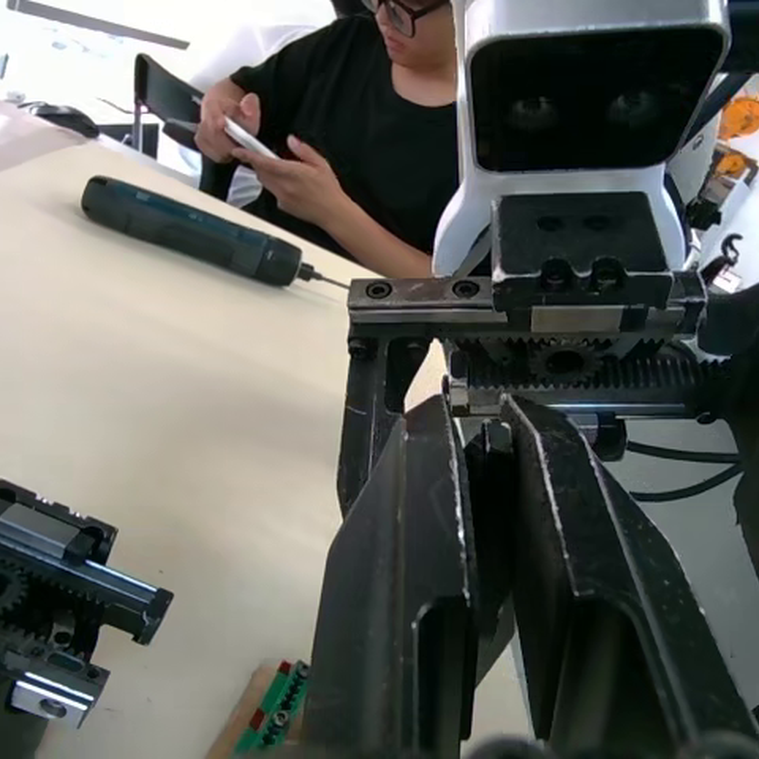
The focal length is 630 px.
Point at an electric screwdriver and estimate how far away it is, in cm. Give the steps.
Pixel: (192, 236)
Edges: (207, 261), (223, 218)
Span in pixels = sqrt((223 - 207)^2 + (261 - 218)^2) = 46 px
Actual span: about 3.8 cm
Depth = focal length * actual span / span in pixels = 630 * 3.8 / 46 = 52.0 cm
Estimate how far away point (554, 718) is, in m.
0.066
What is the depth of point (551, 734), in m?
0.067
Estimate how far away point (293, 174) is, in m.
0.888
